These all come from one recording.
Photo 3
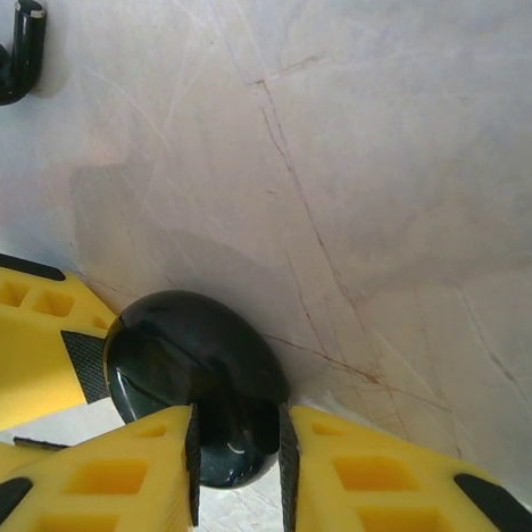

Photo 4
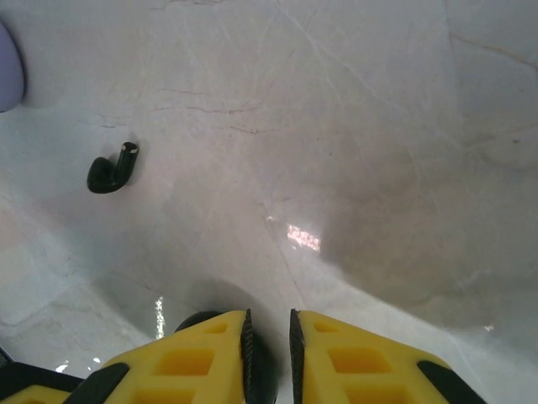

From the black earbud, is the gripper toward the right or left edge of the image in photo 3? Right
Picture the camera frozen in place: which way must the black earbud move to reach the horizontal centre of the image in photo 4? Right
